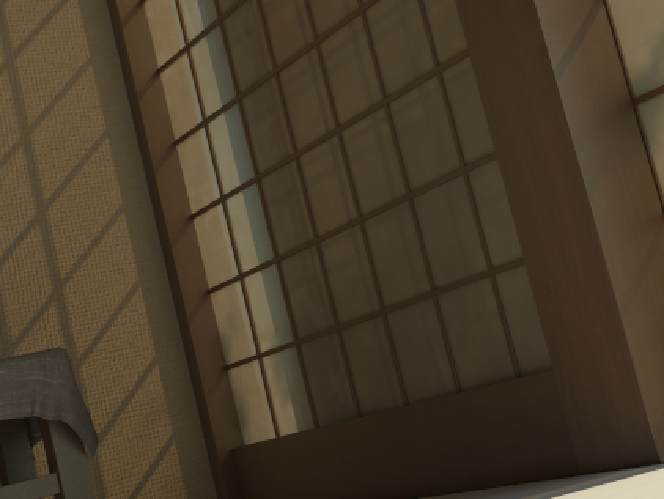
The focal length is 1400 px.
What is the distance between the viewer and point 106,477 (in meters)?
4.40

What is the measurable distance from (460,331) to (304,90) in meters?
0.88

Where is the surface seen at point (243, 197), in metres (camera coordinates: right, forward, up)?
(-0.27, 4.30, 0.16)

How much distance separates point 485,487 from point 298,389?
38.2 inches

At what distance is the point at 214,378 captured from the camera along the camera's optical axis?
4553 millimetres

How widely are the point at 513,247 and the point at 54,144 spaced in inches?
75.5

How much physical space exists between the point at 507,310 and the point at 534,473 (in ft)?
1.21

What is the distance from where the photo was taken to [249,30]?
13.5ft

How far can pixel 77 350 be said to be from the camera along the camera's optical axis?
175 inches

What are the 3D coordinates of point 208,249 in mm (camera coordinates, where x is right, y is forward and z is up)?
(-391, 4561, 3)

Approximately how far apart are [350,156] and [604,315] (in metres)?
1.12

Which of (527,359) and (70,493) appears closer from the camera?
(527,359)

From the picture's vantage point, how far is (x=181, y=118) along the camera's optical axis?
4588 millimetres

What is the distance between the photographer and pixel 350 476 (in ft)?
12.8

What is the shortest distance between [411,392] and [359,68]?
0.85 meters

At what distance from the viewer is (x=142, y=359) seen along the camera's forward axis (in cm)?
454

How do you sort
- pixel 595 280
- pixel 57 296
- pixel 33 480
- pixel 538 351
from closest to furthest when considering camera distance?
pixel 595 280, pixel 538 351, pixel 33 480, pixel 57 296

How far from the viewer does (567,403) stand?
2947 mm

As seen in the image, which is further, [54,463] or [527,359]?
[54,463]

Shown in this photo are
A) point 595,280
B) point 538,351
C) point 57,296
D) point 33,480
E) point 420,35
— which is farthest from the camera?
point 57,296

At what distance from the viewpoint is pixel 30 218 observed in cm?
446

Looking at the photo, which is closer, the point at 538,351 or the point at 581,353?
the point at 581,353

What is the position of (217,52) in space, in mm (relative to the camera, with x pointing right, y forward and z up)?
(-347, 4296, 602)
